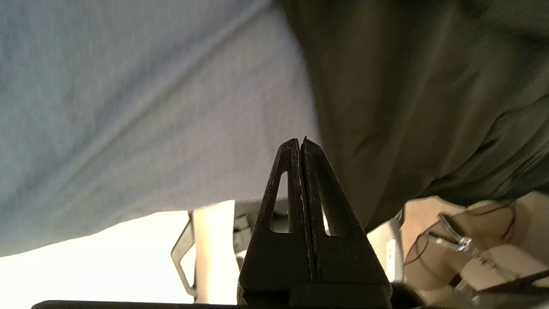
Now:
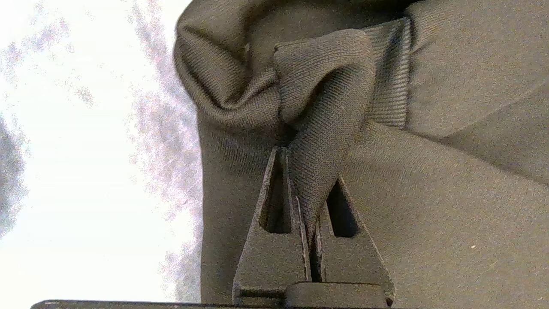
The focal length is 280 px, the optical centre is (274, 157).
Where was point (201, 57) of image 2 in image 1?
out of view
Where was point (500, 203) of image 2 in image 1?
out of view
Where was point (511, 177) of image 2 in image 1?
out of view
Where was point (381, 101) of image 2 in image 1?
out of view
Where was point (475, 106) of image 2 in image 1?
out of view
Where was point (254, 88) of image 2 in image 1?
out of view
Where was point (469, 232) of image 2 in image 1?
out of view
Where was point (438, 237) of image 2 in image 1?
out of view
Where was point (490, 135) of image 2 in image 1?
out of view
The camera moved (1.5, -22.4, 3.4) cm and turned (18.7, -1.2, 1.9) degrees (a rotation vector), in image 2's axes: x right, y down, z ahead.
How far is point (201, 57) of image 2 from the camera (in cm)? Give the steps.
Match in image 1: out of view, so can't triangulate
Depth: about 11.5 cm
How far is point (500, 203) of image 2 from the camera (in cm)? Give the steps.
Match in image 1: out of view, so can't triangulate
Depth: about 16.2 cm
